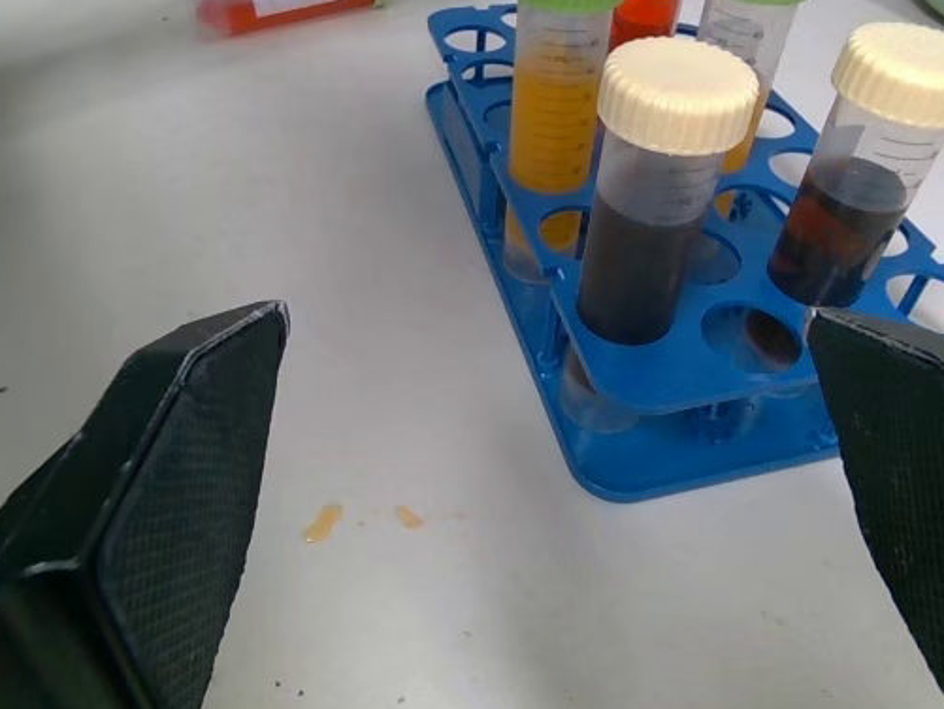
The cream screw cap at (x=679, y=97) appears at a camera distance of 15.8 centimeters.
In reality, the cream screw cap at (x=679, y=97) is 3.3 centimeters wide.
